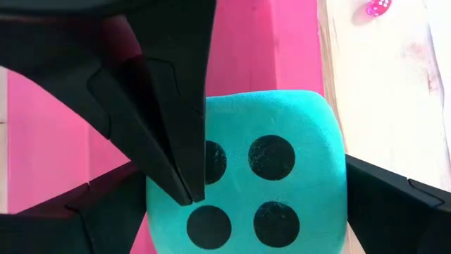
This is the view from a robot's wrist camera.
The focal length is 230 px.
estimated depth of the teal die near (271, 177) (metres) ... 0.084
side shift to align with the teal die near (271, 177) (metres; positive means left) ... -0.007
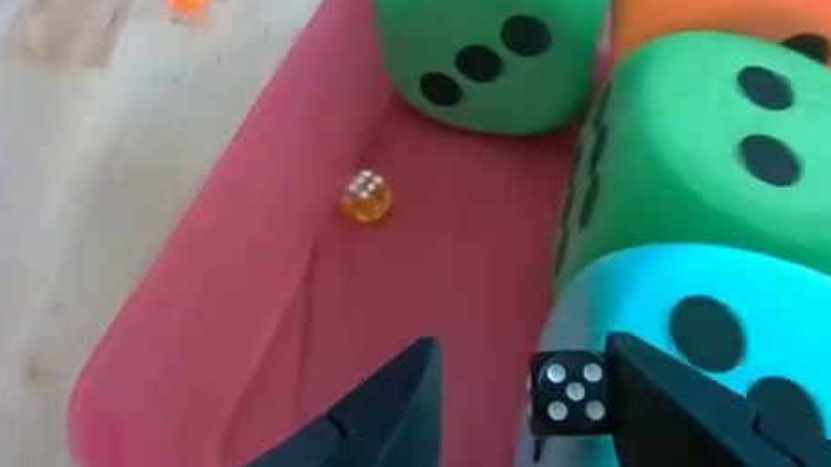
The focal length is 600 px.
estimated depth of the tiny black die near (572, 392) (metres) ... 0.105
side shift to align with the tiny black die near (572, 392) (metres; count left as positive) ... -0.006
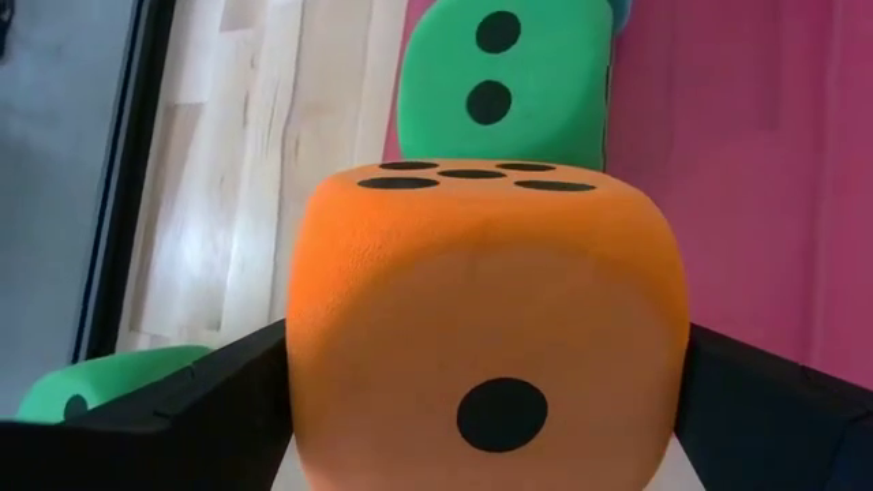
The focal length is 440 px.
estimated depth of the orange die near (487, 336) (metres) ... 0.080
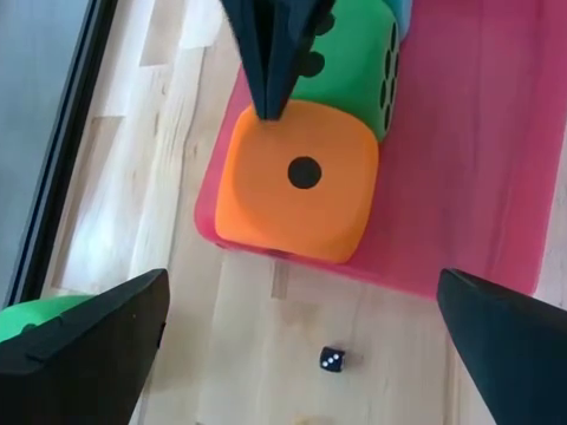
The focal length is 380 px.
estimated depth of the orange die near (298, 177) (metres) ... 0.198
